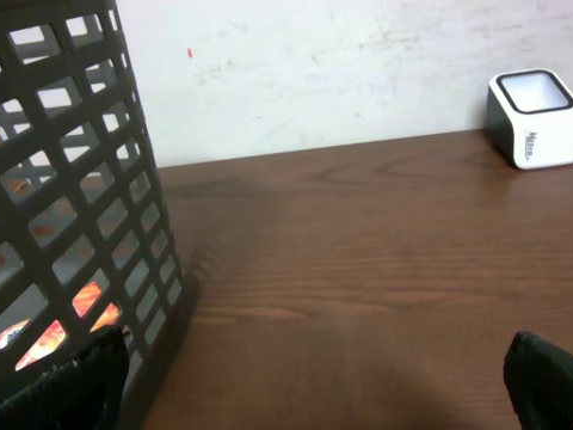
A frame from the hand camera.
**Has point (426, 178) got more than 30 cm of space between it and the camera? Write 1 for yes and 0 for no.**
1

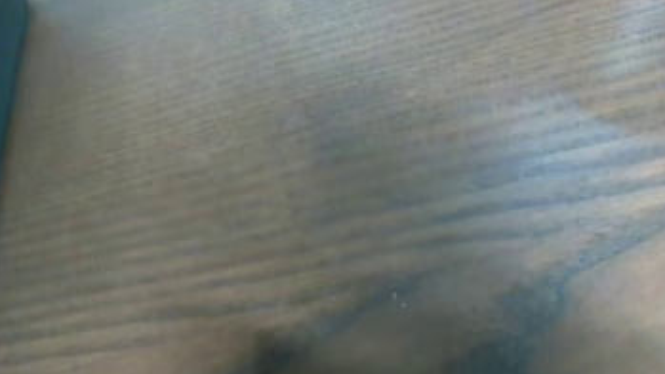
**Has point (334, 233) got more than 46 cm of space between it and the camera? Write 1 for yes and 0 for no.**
0

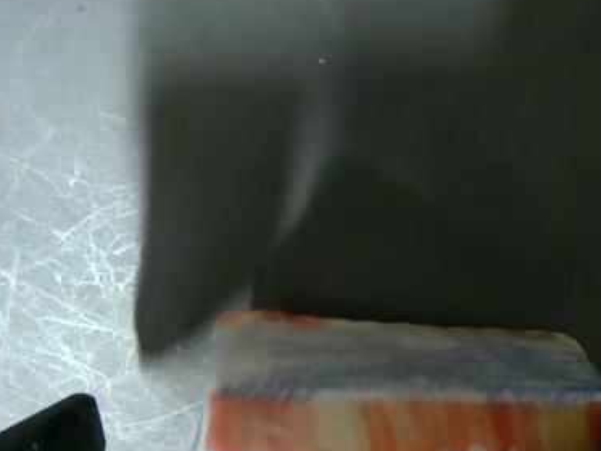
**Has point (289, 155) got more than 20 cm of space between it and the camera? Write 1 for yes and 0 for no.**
0

